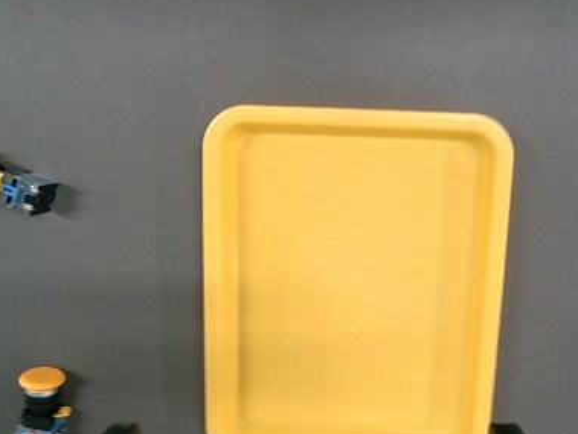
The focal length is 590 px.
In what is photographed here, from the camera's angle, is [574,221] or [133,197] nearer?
[574,221]

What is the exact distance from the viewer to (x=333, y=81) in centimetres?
52.5

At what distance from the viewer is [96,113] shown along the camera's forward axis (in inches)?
21.89

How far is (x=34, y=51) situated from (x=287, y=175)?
25.3 centimetres

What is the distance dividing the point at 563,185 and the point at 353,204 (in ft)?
0.627

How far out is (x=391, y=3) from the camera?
50.9cm

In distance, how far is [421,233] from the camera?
533 mm

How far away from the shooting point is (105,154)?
22.10 inches

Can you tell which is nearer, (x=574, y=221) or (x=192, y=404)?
(x=574, y=221)

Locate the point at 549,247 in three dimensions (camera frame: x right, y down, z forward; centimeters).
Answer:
(24.0, 2.8, 52.3)

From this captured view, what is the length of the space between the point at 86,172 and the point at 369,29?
290 millimetres

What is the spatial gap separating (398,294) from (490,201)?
0.397 feet

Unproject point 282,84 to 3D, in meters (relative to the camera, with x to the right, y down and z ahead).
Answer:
(-0.004, -0.118, 0.531)

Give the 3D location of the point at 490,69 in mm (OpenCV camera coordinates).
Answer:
(176, -130, 506)

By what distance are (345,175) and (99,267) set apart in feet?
0.822

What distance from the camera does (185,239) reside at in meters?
0.564

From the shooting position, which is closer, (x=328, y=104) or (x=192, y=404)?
(x=328, y=104)

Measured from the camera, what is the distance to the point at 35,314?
0.595 metres

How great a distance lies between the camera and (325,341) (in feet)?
1.840

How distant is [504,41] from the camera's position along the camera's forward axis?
50.2 centimetres

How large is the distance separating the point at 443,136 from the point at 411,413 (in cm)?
26.9
